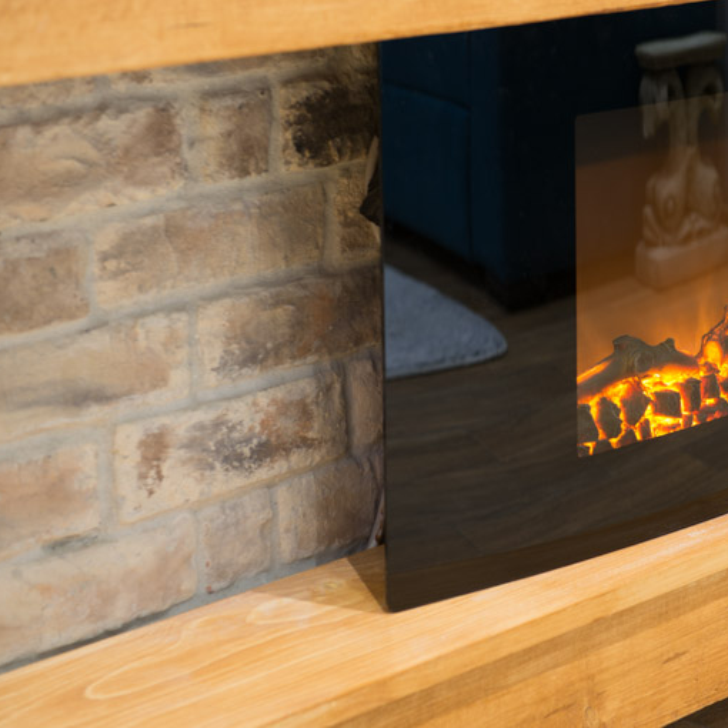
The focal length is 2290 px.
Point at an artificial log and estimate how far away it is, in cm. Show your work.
Pixel: (630, 364)
Opposite edges: (575, 384), (687, 354)
Size in pixels = sqrt((687 - 575)^2 + (384 - 354)^2) = 116 px
Actual size ≈ 11.5 cm
Distance = focal length * actual size / size in pixels = 2290 * 11.5 / 116 = 227.0 cm
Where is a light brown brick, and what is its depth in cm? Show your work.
Pixel: (227, 447)
Opposite edges: (116, 481), (341, 410)
Size in pixels = sqrt((341 - 116)^2 + (481 - 410)^2) = 236 px
Actual size ≈ 22.3 cm
Distance = focal length * actual size / size in pixels = 2290 * 22.3 / 236 = 216.4 cm
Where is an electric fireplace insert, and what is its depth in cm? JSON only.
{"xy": [654, 266], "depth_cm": 227.7}
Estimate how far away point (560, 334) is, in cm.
217.7
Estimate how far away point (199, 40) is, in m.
1.750
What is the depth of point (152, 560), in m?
2.120
